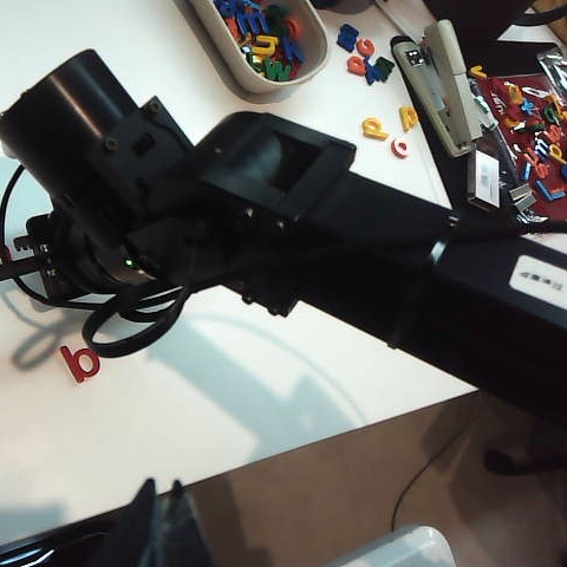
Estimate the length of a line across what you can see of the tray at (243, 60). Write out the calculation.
True size ≈ 11.8 cm
Edge pixels: (215, 48), (327, 48)
Apparent size = 327 - 215 = 112 px
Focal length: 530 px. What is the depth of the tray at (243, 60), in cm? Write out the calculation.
Distance from the camera = focal length * true size / apparent size = 530 * 11.8 / 112 = 55.8 cm
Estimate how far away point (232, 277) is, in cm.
21.4
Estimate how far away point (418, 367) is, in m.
0.561
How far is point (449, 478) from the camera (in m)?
1.493
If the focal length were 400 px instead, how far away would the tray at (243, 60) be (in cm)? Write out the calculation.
Distance from the camera = focal length * true size / apparent size = 400 * 11.8 / 112 = 42.1 cm
